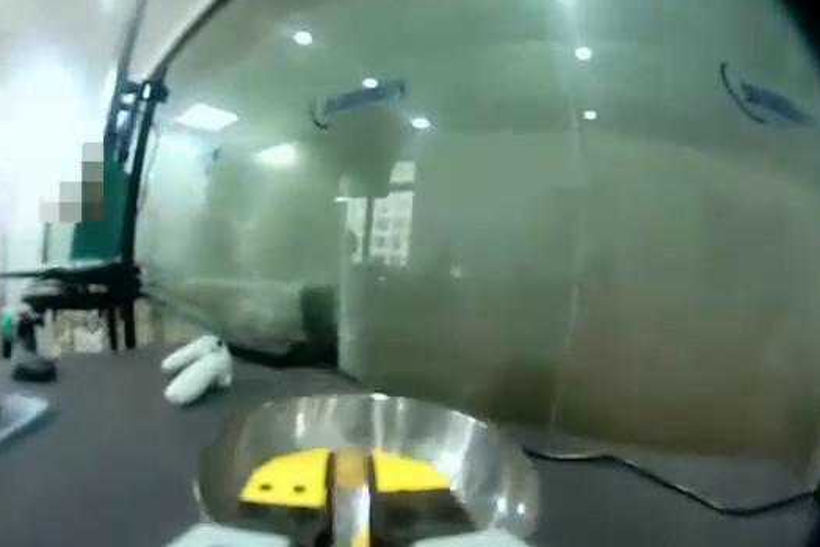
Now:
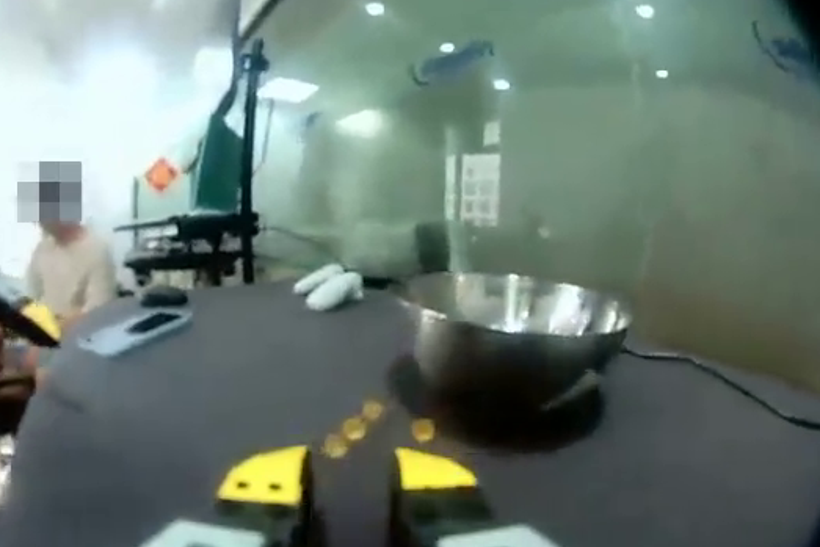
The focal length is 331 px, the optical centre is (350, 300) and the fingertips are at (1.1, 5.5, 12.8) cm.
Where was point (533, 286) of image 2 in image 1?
[408, 409]
